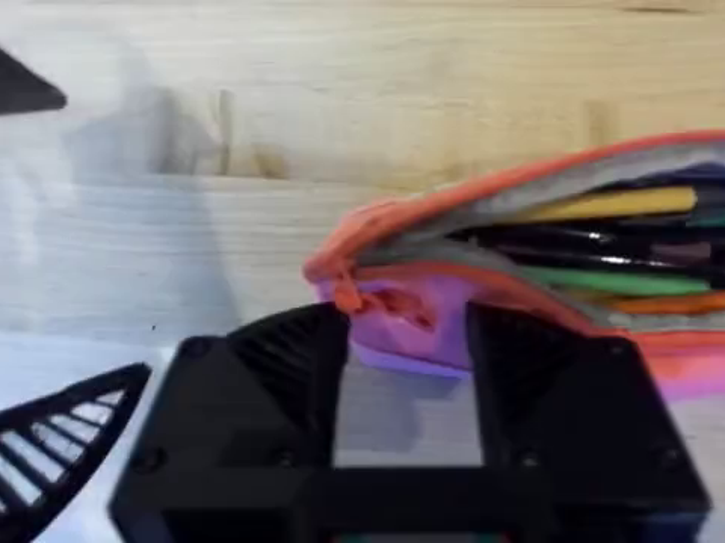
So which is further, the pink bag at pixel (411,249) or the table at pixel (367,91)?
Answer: The table
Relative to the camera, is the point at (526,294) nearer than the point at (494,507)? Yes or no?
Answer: No
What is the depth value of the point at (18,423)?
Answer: 0.166 m
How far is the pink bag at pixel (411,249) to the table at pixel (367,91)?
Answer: 0.114 m
